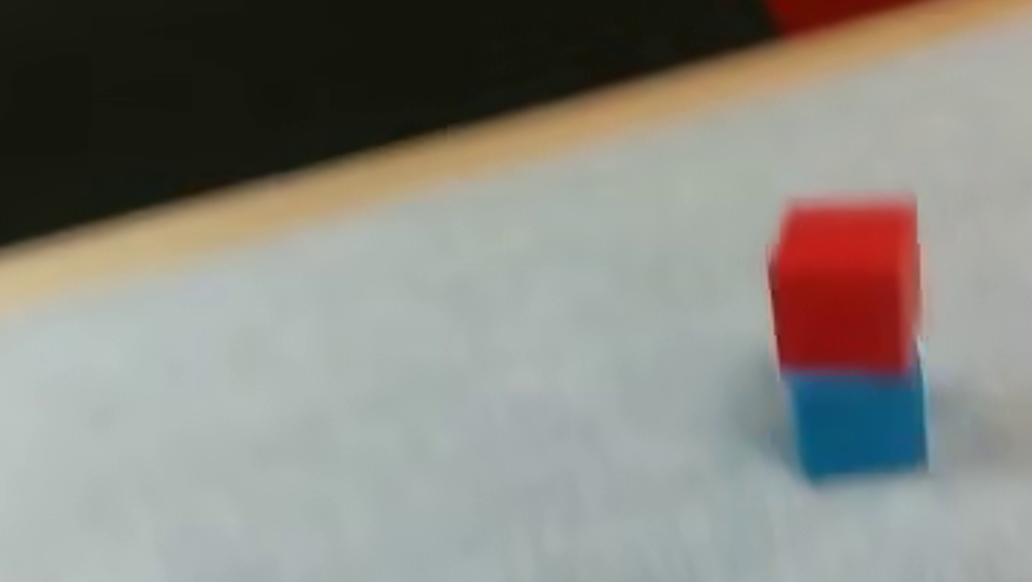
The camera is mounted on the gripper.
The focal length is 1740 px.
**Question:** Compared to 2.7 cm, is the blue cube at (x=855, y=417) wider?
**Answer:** Yes.

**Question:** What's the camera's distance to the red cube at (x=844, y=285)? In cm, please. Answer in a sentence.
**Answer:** It's about 49.9 cm away.

